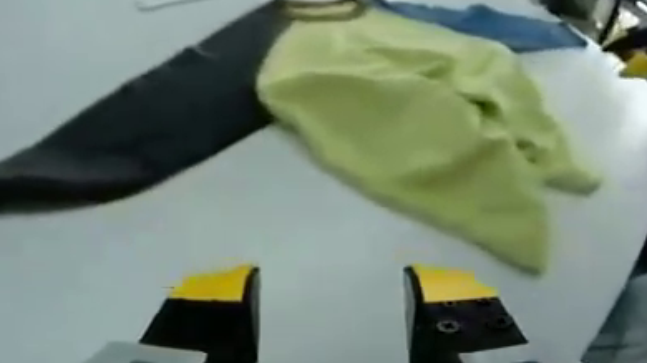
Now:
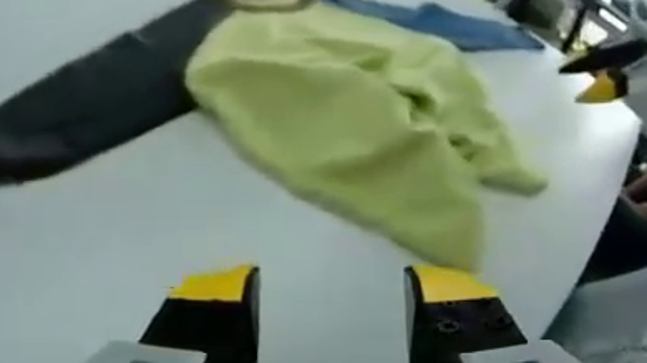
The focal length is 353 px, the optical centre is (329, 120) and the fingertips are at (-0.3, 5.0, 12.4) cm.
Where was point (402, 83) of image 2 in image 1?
[469, 91]
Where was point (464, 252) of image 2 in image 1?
[535, 252]
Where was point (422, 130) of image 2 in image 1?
[494, 137]
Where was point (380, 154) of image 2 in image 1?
[458, 163]
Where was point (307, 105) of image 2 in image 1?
[382, 116]
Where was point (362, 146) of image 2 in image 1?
[441, 156]
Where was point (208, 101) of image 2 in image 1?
[286, 116]
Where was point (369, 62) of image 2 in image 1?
[433, 70]
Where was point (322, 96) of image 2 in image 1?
[395, 107]
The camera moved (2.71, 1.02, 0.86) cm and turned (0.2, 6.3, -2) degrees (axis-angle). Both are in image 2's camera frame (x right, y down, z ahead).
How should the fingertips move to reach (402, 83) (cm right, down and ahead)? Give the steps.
Same point in image 1: (469, 91)
Lens distortion: too large to triangulate
Depth by eye ≈ 27.8 cm
Right of the camera ≈ 5.9 cm
Down from the camera ≈ -2.9 cm
Offset = (right, down, depth) - fingertips = (5.9, -2.9, 27.8) - (-0.3, 5.0, 12.4) = (6.2, -7.9, 15.4) cm
Between the fingers? no
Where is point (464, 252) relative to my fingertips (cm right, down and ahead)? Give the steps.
Same point in image 1: (535, 252)
Lens distortion: too large to triangulate
Depth by eye ≈ 20.3 cm
Right of the camera ≈ 8.7 cm
Down from the camera ≈ 8.5 cm
Offset = (right, down, depth) - fingertips = (8.7, 8.5, 20.3) - (-0.3, 5.0, 12.4) = (9.0, 3.5, 7.9) cm
Between the fingers? no
